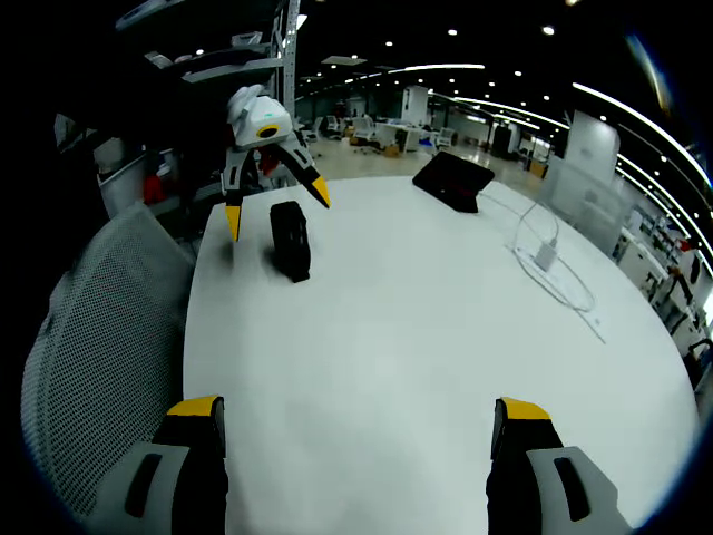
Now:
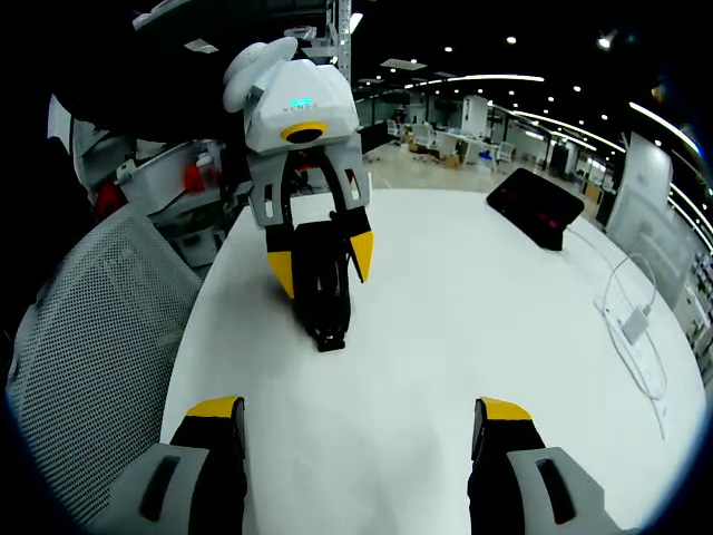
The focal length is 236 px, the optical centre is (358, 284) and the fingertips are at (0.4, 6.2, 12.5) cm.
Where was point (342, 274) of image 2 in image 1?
[303, 230]
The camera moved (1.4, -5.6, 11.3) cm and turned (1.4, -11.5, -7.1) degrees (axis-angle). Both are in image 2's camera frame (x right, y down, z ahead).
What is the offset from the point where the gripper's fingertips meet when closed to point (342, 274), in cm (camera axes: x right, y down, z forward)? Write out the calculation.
In image 1: (303, 230)
Lens distortion: small
Without the rotation = (303, 230) rotated by (-1.4, 11.5, 7.1) degrees = (358, 234)
Shift in y = 234 - 274 = -40 px
Pixels from centre = 234 - 284 = -50 px
Depth = (focal length * move down - pixels from centre * move ahead) / shift = (236 * (-5.6) - (-50) * 11.3) / (-40) = (-1321.6 - (-565)) / (-40) = -756.6 / (-40) = 18.9 cm
Right of the camera = (x - centre x) * depth / focal length = (342 - 358) * 18.9 / 236 = -1.3 cm
Down from the camera = (y - centre y) * depth / focal length = (274 - 284) * 18.9 / 236 = -0.8 cm
Offset = (right, down, depth) - fingertips = (-1.3, -0.8, 18.9) - (0.4, 6.2, 12.5) = (-1.7, -7.0, 6.4) cm
Between the fingers? no
